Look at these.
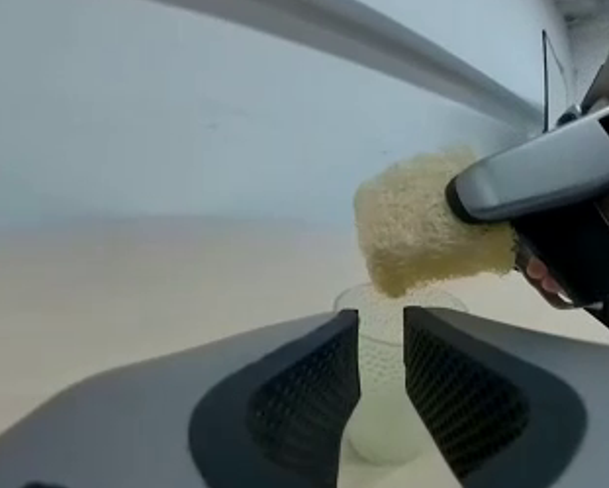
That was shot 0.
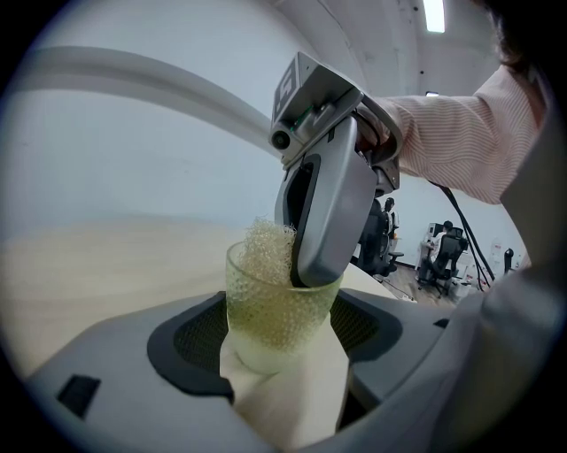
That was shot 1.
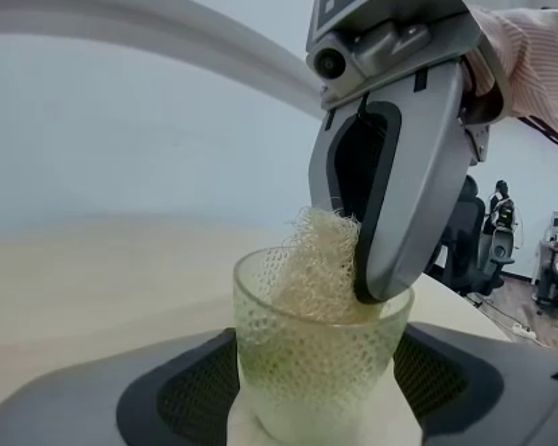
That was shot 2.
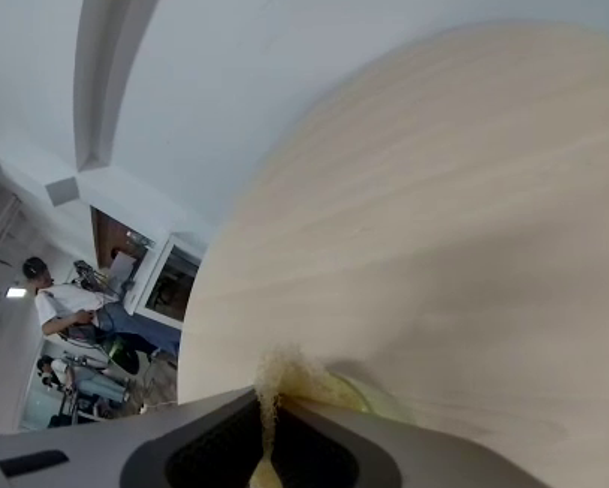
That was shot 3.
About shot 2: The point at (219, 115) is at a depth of 0.750 m.
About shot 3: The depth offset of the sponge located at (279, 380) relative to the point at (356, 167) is -0.251 m.
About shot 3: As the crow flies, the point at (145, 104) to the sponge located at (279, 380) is 1.086 m.
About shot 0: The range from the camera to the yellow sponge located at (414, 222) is 0.124 m.
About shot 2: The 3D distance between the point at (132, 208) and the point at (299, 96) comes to 0.881 m.
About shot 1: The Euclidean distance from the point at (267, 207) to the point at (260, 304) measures 1.062 m.
